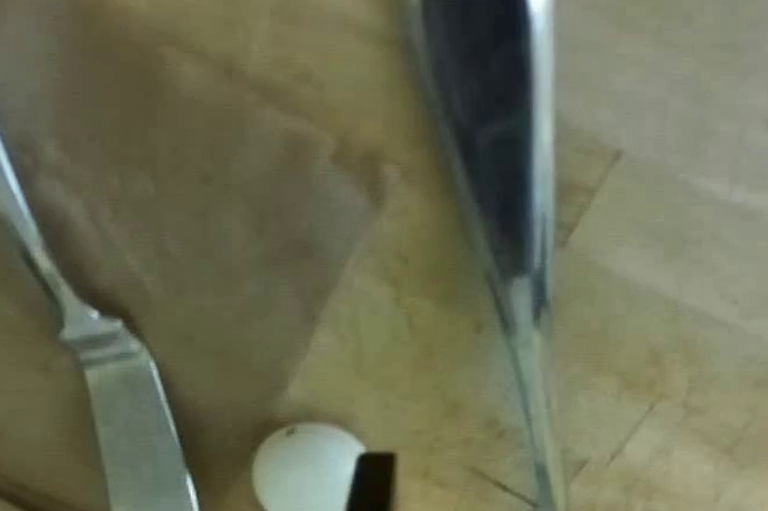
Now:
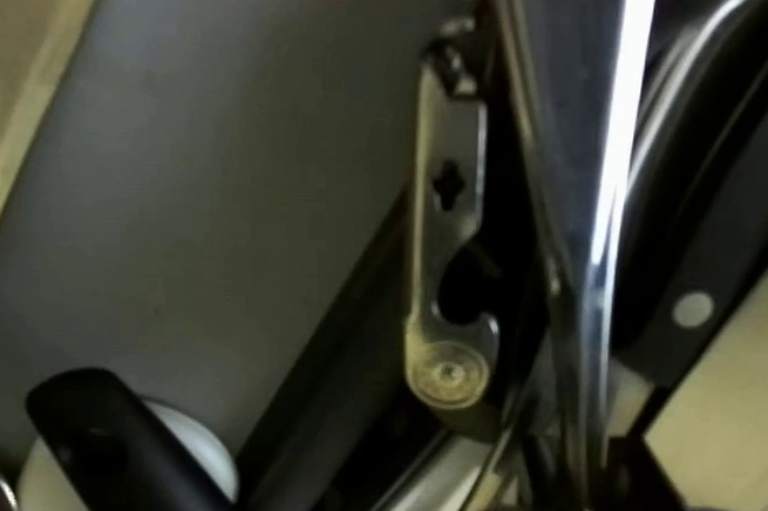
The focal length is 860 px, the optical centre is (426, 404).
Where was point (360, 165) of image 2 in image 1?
out of view
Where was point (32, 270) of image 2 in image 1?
out of view
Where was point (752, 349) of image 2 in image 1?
out of view
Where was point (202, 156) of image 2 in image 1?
out of view
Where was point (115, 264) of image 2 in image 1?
out of view
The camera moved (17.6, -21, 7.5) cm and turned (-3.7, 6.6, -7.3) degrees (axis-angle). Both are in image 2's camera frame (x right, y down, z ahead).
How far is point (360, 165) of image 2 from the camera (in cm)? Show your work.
Same point in image 1: out of view, so can't triangulate
Depth by eye ≈ 16.2 cm
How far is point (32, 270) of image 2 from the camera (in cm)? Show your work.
Same point in image 1: out of view, so can't triangulate
Depth by eye ≈ 17.5 cm
